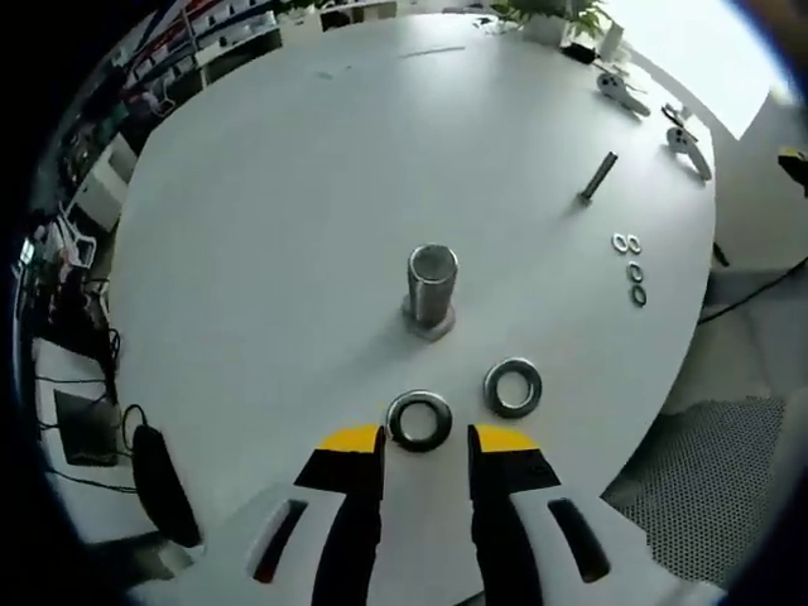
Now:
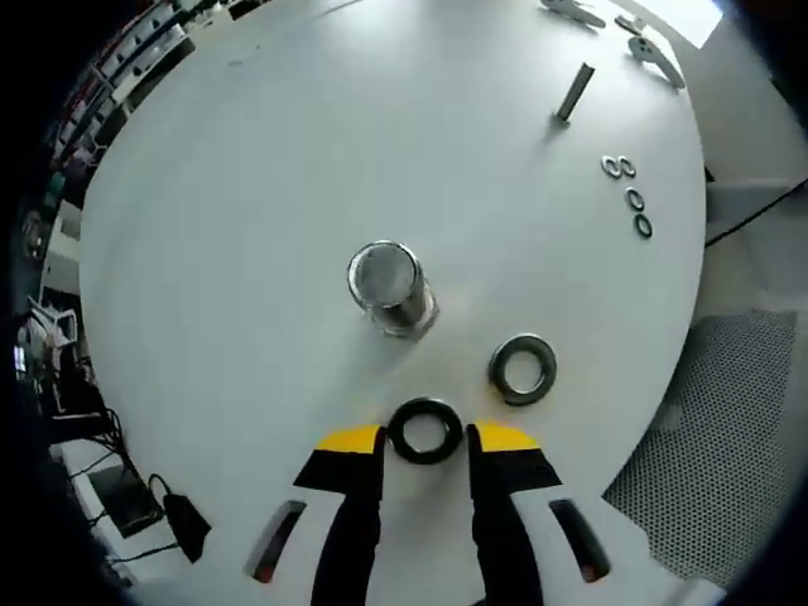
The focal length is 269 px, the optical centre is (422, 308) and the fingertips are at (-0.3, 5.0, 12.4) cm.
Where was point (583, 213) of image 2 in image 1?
[587, 276]
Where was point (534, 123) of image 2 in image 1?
[562, 197]
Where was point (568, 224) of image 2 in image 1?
[572, 282]
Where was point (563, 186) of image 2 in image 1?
[574, 252]
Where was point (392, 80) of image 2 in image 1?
[454, 134]
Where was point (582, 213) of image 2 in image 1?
[586, 276]
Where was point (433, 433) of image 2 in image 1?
[426, 423]
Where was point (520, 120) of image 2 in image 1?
[551, 193]
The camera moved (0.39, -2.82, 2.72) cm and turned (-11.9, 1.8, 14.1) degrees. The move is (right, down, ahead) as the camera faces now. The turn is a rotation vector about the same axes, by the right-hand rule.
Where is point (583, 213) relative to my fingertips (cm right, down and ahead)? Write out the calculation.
Match in image 1: (587, 276)
Lens distortion: too large to triangulate
Depth ≈ 13.5 cm
Right of the camera ≈ 9.8 cm
Down from the camera ≈ -5.8 cm
From the fingertips = (right, down, depth) − fingertips = (9.8, -5.8, 13.5) − (-0.3, 5.0, 12.4) = (10.1, -10.8, 1.1) cm
Between the fingers? no
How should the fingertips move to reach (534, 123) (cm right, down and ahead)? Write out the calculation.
Match in image 1: (562, 197)
Lens distortion: too large to triangulate
Depth ≈ 14.4 cm
Right of the camera ≈ 7.9 cm
Down from the camera ≈ -13.1 cm
From the fingertips = (right, down, depth) − fingertips = (7.9, -13.1, 14.4) − (-0.3, 5.0, 12.4) = (8.2, -18.1, 2.0) cm
Between the fingers? no
